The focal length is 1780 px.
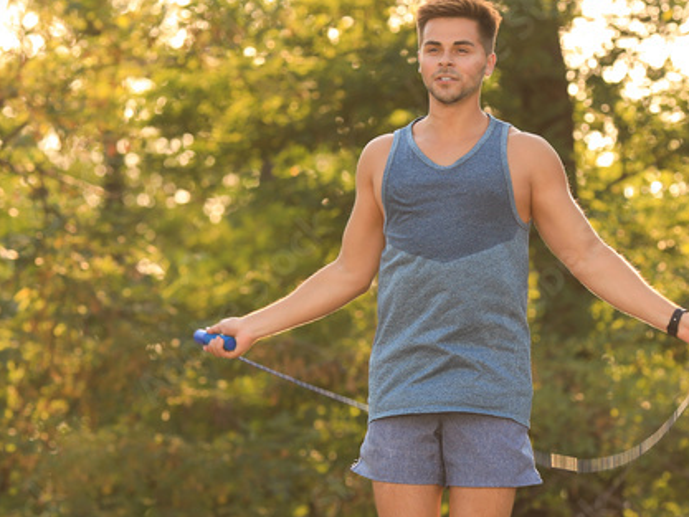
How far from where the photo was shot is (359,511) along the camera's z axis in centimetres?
1965

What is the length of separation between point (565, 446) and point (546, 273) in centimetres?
280

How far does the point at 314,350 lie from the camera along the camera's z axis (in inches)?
747

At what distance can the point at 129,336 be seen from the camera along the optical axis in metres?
19.1

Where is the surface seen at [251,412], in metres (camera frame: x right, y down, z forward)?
(-1.08, 1.79, 20.71)

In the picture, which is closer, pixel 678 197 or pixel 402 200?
pixel 402 200

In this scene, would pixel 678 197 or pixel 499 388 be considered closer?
pixel 499 388

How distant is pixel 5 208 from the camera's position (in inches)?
951

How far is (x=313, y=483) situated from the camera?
63.3 feet

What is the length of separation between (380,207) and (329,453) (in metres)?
15.0

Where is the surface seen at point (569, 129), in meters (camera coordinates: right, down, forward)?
(2.46, -1.41, 19.44)

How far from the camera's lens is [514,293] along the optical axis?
505cm

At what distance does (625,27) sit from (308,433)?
18.3 feet

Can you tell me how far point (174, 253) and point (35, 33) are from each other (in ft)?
15.9

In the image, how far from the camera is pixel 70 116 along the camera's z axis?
1944 cm

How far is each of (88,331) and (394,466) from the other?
1485 centimetres

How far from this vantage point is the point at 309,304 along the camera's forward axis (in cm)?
542

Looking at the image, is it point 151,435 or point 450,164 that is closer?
point 450,164

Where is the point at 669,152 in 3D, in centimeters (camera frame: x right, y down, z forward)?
(370, -120, 2016)

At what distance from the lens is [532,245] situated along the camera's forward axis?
19.3 m

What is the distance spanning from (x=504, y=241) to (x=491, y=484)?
692mm
